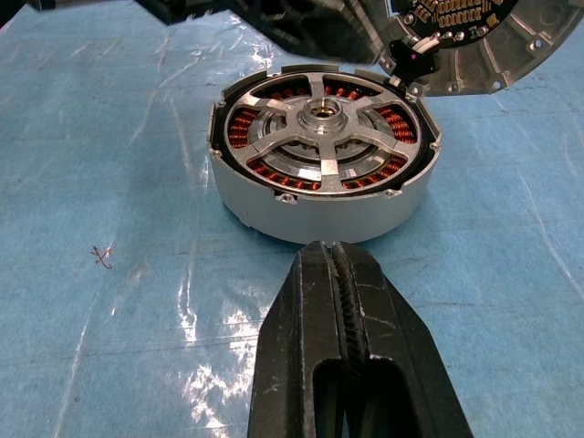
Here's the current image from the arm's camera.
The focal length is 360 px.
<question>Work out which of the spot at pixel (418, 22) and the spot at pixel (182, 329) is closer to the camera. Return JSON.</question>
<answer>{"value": "spot at pixel (182, 329)"}</answer>
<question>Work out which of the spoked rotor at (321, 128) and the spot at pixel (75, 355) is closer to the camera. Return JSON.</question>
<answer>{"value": "spot at pixel (75, 355)"}</answer>
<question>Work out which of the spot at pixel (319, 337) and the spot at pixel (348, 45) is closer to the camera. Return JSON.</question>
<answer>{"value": "spot at pixel (319, 337)"}</answer>
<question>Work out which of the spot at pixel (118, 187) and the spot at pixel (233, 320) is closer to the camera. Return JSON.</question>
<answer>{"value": "spot at pixel (233, 320)"}</answer>
